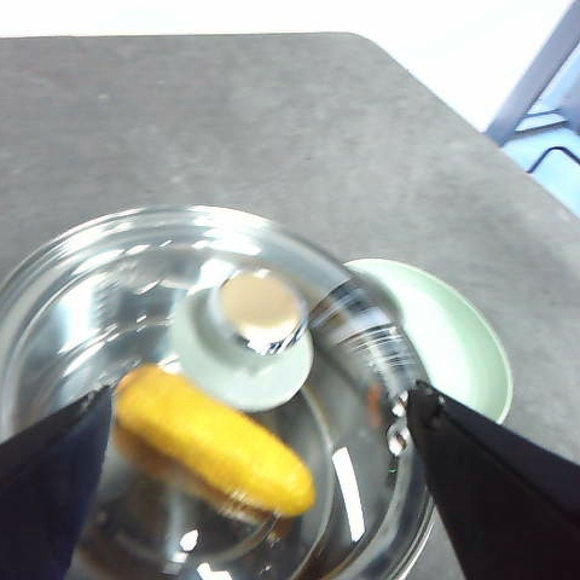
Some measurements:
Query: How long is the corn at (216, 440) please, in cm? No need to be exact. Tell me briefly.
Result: In real life, the corn at (216, 440) is about 10 cm long.
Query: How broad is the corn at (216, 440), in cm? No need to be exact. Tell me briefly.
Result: To grasp the corn at (216, 440), the gripper must open about 4 cm.
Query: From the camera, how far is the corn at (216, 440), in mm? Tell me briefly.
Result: In this image, the depth of the corn at (216, 440) is roughly 237 mm.
